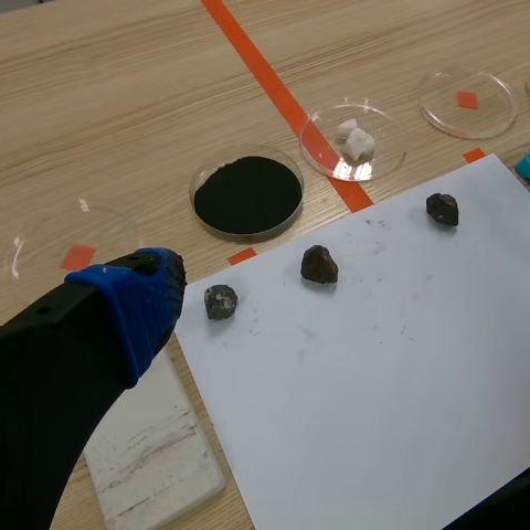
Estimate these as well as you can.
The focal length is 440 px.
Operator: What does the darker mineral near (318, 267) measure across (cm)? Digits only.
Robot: 2.4
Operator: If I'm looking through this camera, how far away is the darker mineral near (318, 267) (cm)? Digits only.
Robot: 30.0
